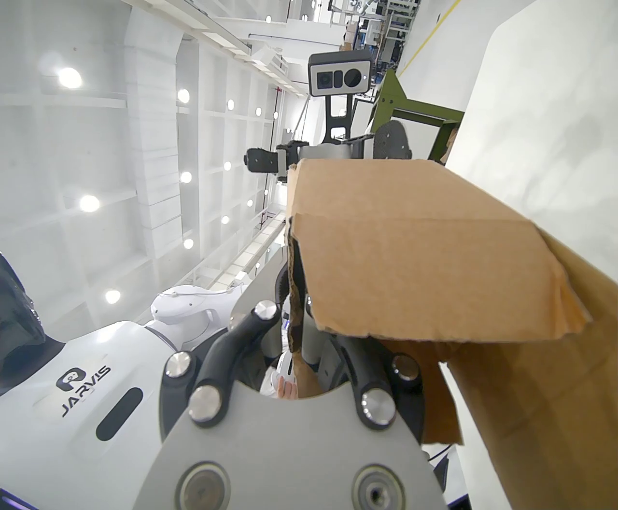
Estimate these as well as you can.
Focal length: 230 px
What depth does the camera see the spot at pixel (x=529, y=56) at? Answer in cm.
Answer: 28.6 cm
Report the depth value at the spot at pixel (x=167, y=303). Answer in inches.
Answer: 19.0 in
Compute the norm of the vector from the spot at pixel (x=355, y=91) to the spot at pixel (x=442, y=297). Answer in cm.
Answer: 26.1 cm
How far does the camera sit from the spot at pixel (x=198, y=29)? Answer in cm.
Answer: 316.2 cm
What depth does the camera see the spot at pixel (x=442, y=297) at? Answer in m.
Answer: 0.057 m
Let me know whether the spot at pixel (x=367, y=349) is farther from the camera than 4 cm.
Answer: Yes
